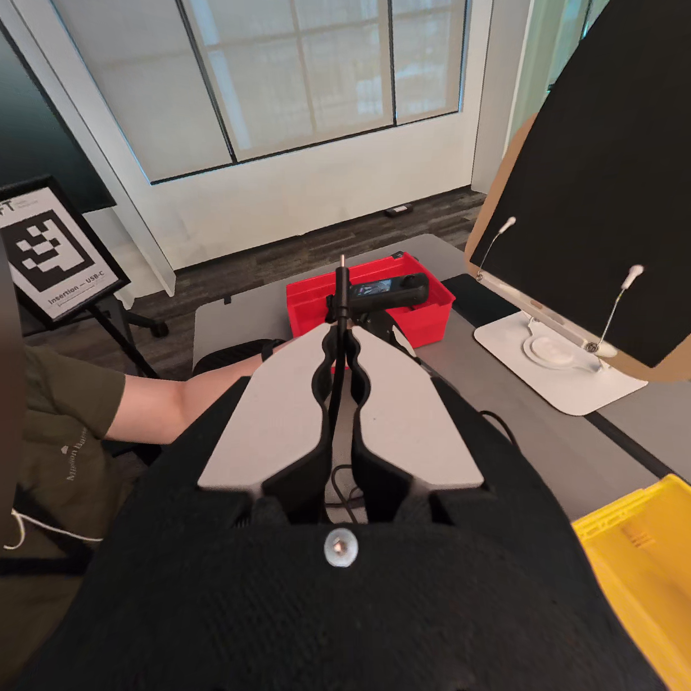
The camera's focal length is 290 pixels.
> distance camera point (148,227)
Use m. Tell me briefly.
Point (148,227) sits about 2.50 m away.
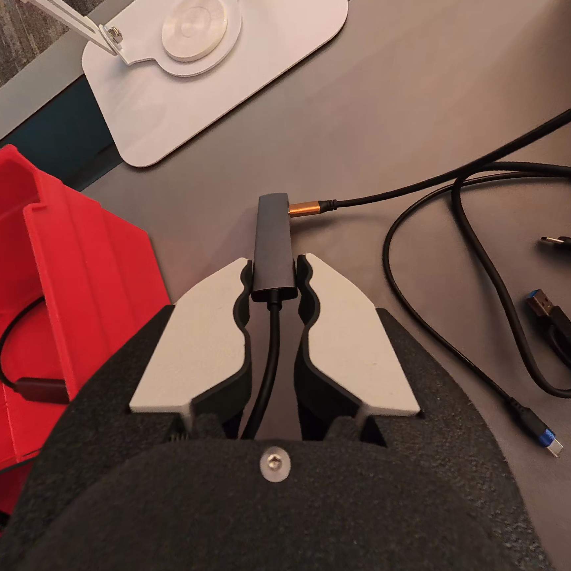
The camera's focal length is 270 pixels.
> distance camera point (157,45)
Use m. Tell me briefly.
Point (157,45) sits about 0.23 m away.
